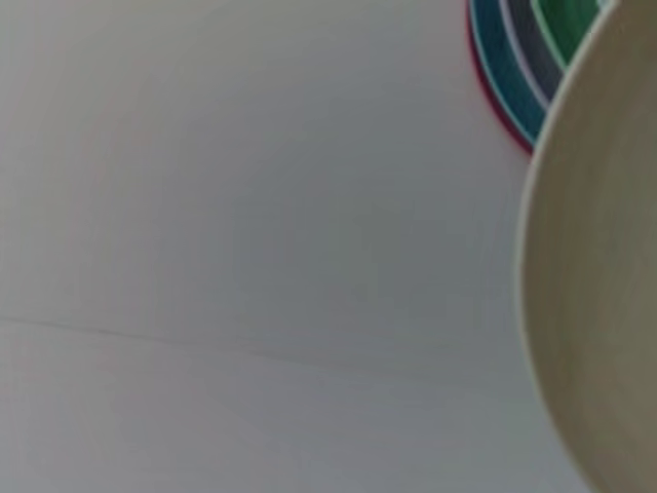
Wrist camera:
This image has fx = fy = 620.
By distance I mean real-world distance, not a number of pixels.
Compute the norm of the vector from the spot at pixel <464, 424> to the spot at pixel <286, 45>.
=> About 21.5 cm
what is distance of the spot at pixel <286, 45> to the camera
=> About 32.8 cm
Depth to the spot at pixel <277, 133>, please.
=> About 33.1 cm
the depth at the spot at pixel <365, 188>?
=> About 32.8 cm
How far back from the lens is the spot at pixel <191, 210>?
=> About 33.1 cm
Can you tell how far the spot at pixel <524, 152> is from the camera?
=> About 32.3 cm
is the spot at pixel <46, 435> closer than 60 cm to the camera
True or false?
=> True
